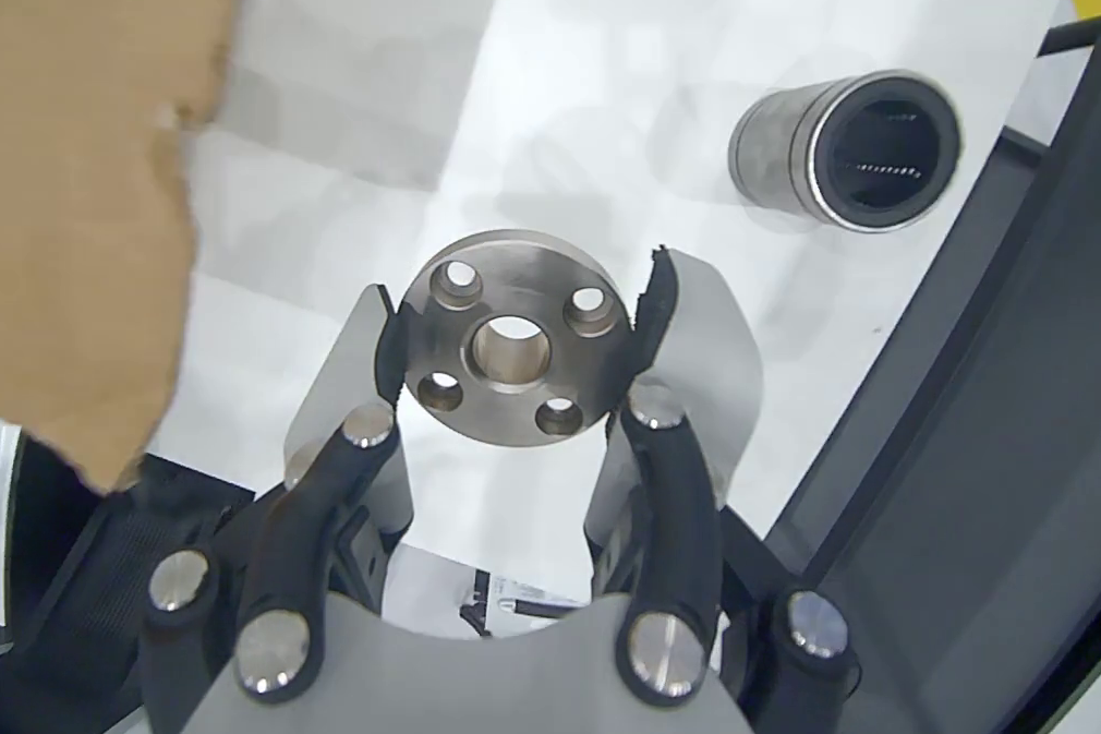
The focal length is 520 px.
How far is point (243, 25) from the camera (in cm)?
22.9
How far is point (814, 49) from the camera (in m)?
0.211
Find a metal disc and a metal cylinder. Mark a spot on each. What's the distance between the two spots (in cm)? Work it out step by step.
Metal disc: at (551, 299), depth ≈ 11.6 cm
Metal cylinder: at (861, 155), depth ≈ 18.3 cm
Difference in the image plane ≈ 13.3 cm
Depth difference = 18.3 - 11.6 = 6.7 cm
Total distance = √(difference in the image plane² + depth difference²) = √(13.3² + 6.7²) = 14.9 cm
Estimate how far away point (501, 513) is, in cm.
28.9
